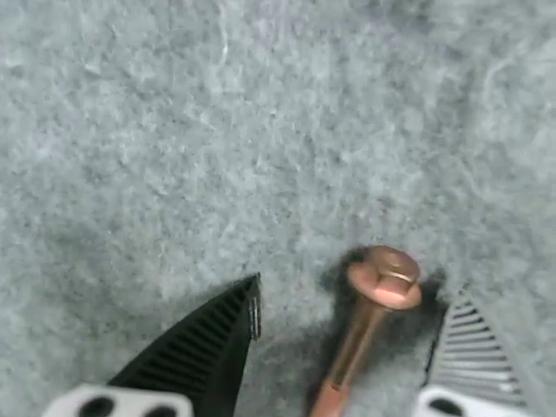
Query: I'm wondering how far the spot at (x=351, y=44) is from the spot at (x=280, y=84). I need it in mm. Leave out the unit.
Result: 20
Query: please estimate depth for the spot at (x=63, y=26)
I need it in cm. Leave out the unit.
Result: 10.1
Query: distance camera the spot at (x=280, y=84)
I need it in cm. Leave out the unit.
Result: 9.9
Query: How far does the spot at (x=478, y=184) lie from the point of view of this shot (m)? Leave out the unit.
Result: 0.102
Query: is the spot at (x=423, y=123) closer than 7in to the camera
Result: Yes
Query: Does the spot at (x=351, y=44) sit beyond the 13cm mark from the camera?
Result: No
